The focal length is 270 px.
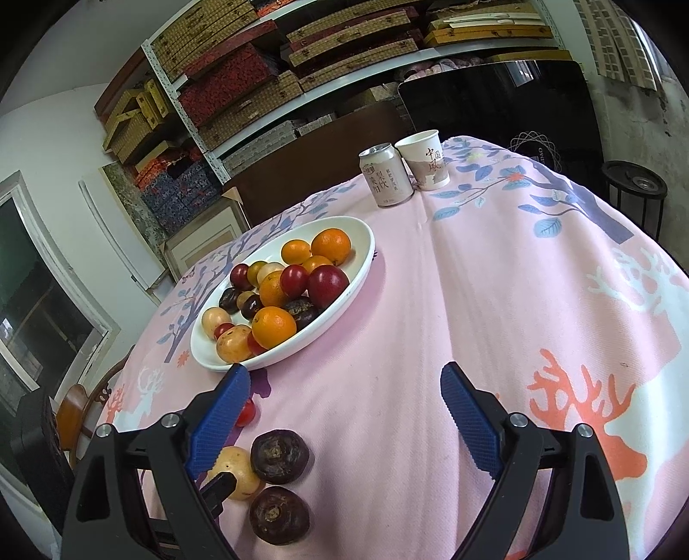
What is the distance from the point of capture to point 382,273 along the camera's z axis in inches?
10.86

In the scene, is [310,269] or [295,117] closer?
[310,269]

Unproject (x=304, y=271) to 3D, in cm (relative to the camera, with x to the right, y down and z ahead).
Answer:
(-4.0, -2.2, 25.1)

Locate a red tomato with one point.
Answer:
(246, 412)

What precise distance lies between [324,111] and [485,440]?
1.349 meters

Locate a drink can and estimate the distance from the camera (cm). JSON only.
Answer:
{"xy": [386, 173], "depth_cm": 35.6}

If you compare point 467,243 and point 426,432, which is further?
point 467,243

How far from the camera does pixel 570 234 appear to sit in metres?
0.172

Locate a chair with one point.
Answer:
[82,409]

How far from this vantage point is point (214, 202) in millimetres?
1153

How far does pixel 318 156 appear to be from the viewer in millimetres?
1045

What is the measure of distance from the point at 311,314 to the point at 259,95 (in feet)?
3.721

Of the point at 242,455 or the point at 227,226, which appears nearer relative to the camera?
the point at 242,455

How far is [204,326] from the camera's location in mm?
294

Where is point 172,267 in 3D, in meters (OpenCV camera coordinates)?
(-1.052, -0.159, 1.349)

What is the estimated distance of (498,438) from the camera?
6.1cm

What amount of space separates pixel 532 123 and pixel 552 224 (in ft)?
3.375

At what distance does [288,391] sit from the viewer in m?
0.212

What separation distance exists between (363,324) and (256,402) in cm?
12.1

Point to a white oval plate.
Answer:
[361, 262]

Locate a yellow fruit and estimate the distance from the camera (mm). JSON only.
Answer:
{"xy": [240, 471], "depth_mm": 141}

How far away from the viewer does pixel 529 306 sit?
0.155 metres

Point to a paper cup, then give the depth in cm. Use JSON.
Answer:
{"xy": [424, 159], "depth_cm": 34.0}
